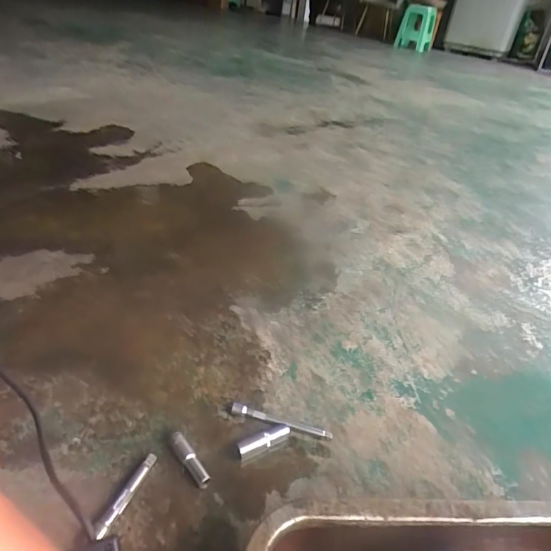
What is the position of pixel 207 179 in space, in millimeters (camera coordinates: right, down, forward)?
(-201, -286, 1299)

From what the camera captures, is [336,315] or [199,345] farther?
[336,315]

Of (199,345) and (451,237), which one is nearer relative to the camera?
(199,345)

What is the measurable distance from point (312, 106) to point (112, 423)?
1644 millimetres

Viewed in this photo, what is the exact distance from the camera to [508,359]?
81.1cm

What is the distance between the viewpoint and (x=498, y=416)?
68.8 centimetres

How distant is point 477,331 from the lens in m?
0.861

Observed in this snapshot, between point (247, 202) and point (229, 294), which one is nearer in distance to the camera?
point (229, 294)

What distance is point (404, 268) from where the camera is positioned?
1042 millimetres

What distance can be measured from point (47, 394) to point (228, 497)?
311 millimetres

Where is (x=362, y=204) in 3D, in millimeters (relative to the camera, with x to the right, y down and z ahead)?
(231, -188, 1157)

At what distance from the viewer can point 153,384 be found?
0.690m

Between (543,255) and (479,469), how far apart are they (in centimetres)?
73.3

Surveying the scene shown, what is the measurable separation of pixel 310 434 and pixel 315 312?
0.950 ft

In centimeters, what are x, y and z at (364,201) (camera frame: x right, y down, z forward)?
(23.5, -19.6, 115.9)

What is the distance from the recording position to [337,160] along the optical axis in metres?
1.531

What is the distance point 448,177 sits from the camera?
1458mm

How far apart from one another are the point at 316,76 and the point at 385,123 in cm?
129.2

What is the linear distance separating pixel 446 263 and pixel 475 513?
0.685 m

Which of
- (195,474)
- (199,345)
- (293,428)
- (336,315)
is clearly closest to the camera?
(195,474)

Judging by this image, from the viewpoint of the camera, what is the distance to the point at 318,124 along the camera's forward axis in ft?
5.757

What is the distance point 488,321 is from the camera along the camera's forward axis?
88.8cm

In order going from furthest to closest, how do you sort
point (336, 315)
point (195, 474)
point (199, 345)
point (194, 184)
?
point (194, 184) > point (336, 315) > point (199, 345) > point (195, 474)
